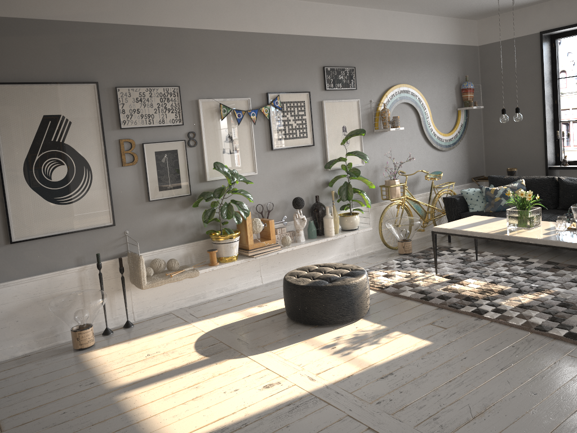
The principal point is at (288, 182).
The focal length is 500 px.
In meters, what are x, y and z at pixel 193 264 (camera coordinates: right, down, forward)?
(-0.91, 0.78, 4.77)

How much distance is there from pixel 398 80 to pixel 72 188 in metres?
4.22

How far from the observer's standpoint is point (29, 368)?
366cm

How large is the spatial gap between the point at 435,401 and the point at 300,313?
1.44 metres

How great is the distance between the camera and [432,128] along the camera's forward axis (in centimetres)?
684

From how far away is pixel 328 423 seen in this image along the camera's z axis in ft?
8.63

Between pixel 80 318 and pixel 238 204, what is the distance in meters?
1.68

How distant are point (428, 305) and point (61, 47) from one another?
3.72 meters

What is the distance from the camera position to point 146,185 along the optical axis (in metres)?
4.51

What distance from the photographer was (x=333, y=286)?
390 centimetres

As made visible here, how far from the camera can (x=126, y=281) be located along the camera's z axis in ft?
14.5

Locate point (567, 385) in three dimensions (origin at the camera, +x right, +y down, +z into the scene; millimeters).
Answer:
(1559, 1135, 2789)

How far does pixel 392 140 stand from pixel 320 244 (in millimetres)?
1728

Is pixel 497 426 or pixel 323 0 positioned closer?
pixel 497 426

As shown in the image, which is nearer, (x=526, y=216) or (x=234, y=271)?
(x=526, y=216)

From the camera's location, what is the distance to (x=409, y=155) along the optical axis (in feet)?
20.6

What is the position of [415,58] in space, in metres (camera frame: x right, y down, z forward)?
(1.70, -1.65, 6.66)

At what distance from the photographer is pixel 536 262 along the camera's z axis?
5.11m

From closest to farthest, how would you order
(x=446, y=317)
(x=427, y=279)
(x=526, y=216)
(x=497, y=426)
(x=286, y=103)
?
(x=497, y=426) < (x=446, y=317) < (x=526, y=216) < (x=427, y=279) < (x=286, y=103)

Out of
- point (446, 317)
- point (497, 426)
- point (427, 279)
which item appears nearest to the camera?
point (497, 426)

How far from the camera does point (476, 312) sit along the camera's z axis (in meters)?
3.91

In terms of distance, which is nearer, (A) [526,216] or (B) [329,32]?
(A) [526,216]

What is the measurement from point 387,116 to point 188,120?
250 centimetres
